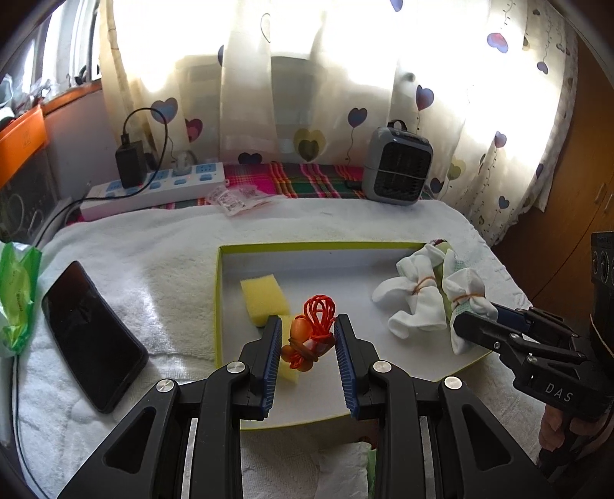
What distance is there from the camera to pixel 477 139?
0.455 meters

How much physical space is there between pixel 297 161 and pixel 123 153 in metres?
0.326

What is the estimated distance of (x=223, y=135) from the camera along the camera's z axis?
1.144 feet

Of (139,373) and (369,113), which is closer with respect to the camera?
(139,373)

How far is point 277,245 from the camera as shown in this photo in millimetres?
212

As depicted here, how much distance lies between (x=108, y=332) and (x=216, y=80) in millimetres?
383

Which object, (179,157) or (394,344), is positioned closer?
(394,344)

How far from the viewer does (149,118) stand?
0.835 ft

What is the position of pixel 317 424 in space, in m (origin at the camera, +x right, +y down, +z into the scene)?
(0.008, 0.120, 0.143)

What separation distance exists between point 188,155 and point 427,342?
0.443m

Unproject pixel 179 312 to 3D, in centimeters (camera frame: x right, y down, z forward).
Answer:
(-11.0, 4.5, 18.1)

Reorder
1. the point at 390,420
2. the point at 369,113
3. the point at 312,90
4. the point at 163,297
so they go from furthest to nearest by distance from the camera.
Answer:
the point at 369,113
the point at 312,90
the point at 163,297
the point at 390,420

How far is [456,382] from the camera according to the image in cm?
6.2

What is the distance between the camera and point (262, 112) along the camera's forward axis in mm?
330

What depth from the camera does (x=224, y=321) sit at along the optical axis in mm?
183

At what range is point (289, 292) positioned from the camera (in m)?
0.214

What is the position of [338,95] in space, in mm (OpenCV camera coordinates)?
(57, -295, 343)

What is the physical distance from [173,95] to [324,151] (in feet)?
0.998

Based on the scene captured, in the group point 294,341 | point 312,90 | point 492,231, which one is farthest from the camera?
point 492,231

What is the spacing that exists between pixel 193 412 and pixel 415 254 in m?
0.246

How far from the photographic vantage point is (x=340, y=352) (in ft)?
0.314

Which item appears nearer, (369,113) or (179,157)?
(179,157)

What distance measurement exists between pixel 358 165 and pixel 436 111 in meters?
0.238
